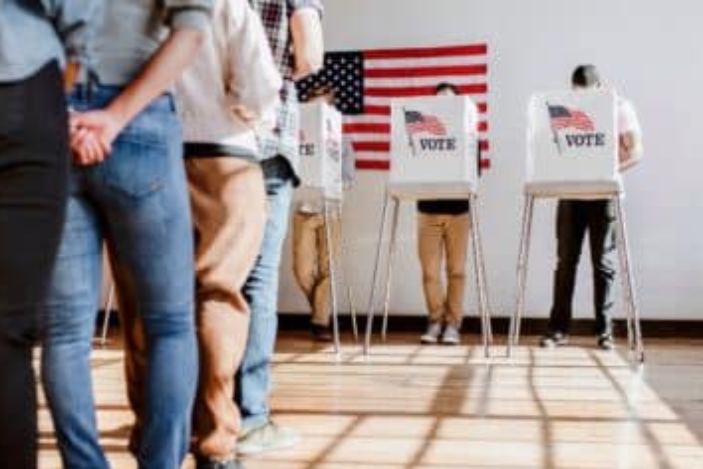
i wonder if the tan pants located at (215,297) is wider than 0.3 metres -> yes
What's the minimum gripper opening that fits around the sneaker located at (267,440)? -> 0.09 metres
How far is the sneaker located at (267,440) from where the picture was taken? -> 4.99 metres
